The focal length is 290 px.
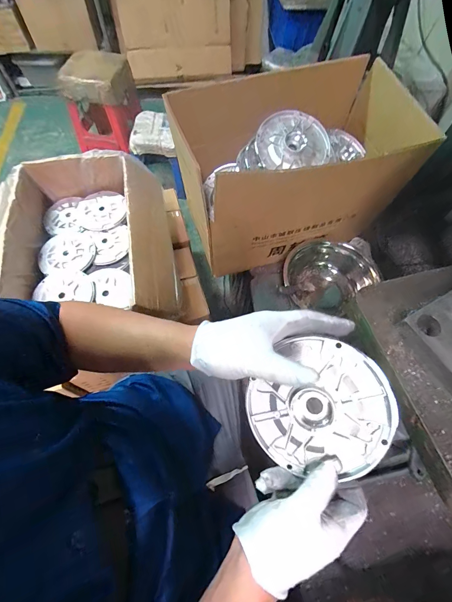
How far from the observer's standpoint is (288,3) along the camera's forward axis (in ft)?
5.580

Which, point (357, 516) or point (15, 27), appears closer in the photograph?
point (357, 516)

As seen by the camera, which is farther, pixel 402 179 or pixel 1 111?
pixel 1 111

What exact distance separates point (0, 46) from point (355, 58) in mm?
2449

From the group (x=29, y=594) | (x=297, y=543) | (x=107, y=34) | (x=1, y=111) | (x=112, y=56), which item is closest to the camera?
(x=29, y=594)

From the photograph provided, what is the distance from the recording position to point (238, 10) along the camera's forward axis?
5.936 feet

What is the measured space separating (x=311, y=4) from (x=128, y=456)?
2482 mm

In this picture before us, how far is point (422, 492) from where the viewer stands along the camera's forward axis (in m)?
0.543

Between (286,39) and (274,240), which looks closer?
(274,240)

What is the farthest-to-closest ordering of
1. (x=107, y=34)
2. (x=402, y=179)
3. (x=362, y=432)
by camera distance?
(x=107, y=34) → (x=402, y=179) → (x=362, y=432)

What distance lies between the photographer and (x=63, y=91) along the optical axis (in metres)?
1.554

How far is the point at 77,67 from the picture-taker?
1.432 m

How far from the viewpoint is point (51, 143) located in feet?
6.512

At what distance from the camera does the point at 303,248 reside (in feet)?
2.337

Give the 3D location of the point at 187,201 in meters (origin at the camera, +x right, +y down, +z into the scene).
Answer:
(-0.218, -0.573, 1.669)

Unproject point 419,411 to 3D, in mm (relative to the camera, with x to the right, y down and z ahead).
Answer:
(209, 120, 313)

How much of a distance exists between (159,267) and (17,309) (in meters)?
0.497

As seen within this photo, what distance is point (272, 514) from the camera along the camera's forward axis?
10.07 inches

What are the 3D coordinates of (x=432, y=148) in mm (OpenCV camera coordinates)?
(378, -281, 535)

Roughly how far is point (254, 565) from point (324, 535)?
64 mm

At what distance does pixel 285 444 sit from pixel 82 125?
80.49 inches

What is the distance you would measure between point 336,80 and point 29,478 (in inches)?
33.21

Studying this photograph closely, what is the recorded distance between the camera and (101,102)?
155.4 centimetres
